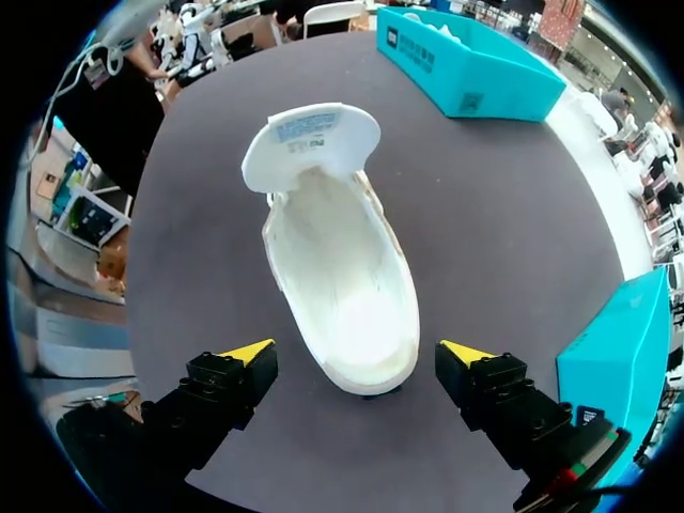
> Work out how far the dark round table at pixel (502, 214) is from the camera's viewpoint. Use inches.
10.0 inches
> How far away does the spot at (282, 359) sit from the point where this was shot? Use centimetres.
21.6 centimetres
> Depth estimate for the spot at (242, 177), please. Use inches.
11.0 inches
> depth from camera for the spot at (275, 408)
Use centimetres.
20.0 centimetres
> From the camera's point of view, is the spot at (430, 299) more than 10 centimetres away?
yes
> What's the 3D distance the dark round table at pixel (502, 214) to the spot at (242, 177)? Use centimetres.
37.0 centimetres
